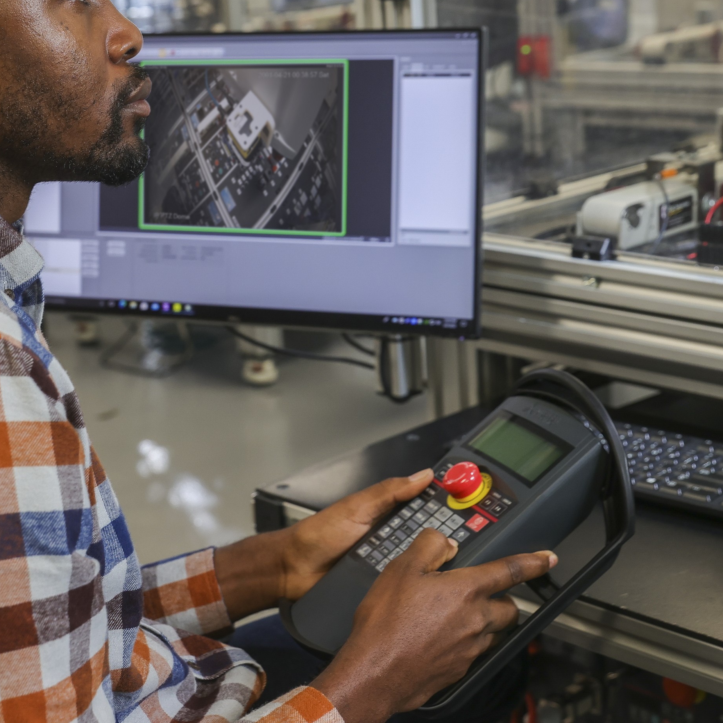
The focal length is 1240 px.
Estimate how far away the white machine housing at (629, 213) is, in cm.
144.3
